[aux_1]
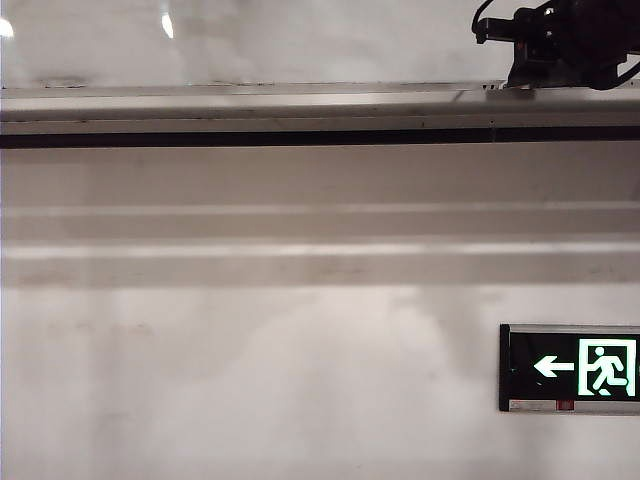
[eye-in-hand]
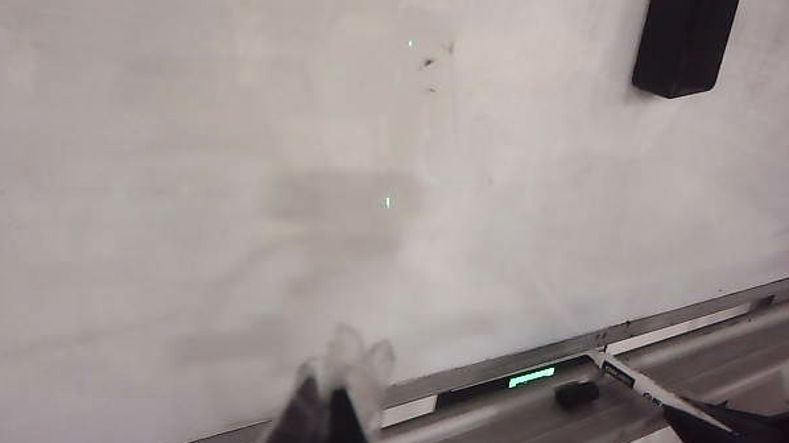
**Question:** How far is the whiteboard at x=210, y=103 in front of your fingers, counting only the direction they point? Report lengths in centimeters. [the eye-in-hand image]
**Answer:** Approx. 8.6 centimeters.

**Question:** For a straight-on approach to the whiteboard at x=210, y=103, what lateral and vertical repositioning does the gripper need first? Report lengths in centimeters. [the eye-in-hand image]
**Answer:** Left by 5.8 centimeters; up by 7.7 centimeters.

